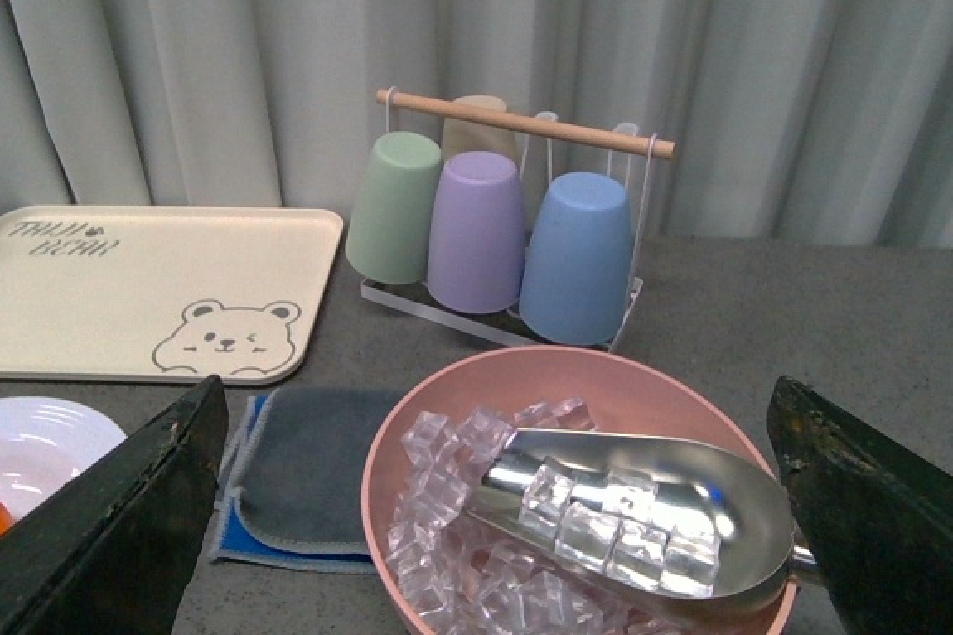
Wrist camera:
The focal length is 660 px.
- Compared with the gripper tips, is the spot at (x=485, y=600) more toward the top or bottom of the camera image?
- The spot at (x=485, y=600) is nearer the bottom of the camera image than the gripper tips.
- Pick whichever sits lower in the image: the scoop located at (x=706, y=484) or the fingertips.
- In the image, the scoop located at (x=706, y=484) appears lower than the fingertips.
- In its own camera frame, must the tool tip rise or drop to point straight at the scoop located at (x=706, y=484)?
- Down, toward the scoop located at (x=706, y=484).
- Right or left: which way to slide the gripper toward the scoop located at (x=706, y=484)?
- Right, no doubt.
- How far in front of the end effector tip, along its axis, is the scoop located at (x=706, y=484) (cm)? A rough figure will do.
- Roughly 14 cm ahead of the tips.
